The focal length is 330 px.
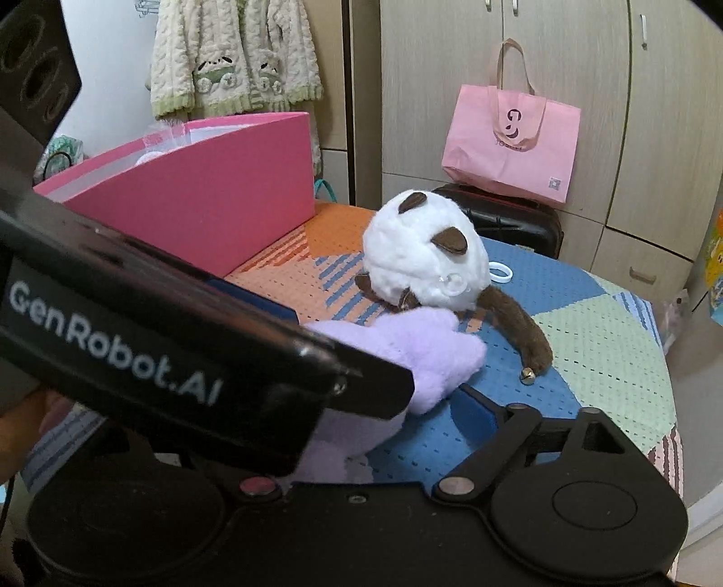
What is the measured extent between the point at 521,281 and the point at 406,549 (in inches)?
9.73

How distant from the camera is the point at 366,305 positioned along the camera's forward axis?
8.82 inches

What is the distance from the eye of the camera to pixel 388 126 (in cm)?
89.4

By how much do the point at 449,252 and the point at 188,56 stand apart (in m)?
0.95

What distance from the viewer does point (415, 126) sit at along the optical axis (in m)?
0.85

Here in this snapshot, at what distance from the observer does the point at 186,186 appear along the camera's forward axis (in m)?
0.19

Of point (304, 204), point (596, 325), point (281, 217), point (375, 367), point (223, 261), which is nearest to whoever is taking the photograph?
point (375, 367)

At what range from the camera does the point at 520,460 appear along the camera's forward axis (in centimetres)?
7.2

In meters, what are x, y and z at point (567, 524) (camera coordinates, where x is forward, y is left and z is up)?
(0.039, -0.035, -0.035)

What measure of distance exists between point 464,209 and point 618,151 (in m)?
0.48

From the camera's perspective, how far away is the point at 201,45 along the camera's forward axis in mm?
641

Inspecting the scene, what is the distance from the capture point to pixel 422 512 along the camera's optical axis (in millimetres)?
50

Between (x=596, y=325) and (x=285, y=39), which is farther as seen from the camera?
(x=285, y=39)

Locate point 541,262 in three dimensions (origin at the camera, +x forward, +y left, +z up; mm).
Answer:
(272, -169, 47)

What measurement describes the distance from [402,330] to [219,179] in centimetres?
17.1

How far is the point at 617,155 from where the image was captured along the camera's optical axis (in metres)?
0.60

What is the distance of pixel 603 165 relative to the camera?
64.3cm

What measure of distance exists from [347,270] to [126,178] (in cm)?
17.3

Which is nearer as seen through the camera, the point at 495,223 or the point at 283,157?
the point at 283,157

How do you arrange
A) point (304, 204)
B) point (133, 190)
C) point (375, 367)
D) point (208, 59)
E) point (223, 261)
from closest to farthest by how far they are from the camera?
point (375, 367), point (133, 190), point (223, 261), point (304, 204), point (208, 59)

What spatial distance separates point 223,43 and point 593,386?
1.08 m

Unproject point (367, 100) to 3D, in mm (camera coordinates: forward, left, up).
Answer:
(1032, -38, 763)

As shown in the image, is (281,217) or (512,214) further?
(512,214)
